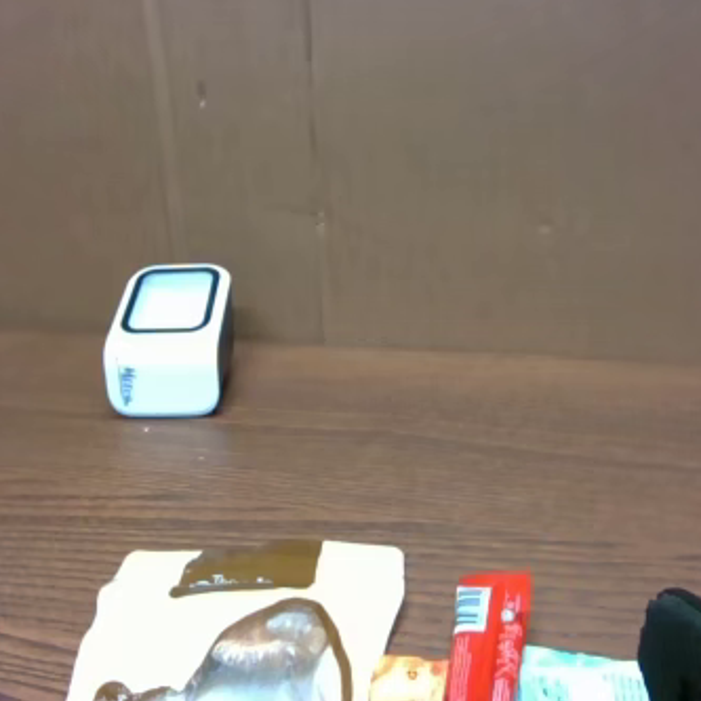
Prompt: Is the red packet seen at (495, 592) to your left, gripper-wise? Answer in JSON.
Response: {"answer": false}

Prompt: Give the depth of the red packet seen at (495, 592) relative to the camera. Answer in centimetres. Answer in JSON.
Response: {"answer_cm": 29.7}

